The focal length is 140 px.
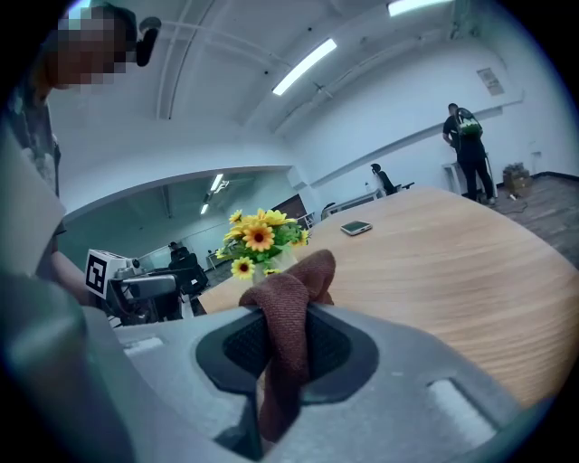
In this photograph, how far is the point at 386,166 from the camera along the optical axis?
2.351m

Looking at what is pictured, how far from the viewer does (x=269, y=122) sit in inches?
114.14

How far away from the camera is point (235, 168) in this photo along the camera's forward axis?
7.775 ft

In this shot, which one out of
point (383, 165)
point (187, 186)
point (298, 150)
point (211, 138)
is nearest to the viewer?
point (211, 138)

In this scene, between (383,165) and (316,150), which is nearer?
(383,165)

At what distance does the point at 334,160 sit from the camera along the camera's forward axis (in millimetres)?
2951

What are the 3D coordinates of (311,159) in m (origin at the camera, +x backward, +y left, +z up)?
(-3.271, -0.531, 1.892)

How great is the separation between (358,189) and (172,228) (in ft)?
23.631

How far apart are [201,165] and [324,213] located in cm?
285.4

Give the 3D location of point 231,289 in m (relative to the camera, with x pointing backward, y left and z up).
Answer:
(-0.404, 0.194, -0.186)

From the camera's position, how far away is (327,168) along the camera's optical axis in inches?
123.25

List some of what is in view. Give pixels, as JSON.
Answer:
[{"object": "cloth", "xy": [288, 316]}]

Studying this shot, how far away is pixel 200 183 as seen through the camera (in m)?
4.185

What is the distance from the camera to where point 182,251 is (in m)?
2.057

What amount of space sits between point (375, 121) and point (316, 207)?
2482mm

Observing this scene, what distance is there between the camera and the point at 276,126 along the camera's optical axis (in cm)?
298.6

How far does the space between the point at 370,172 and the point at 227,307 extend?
11.028 ft

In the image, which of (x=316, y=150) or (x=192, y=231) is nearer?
(x=316, y=150)
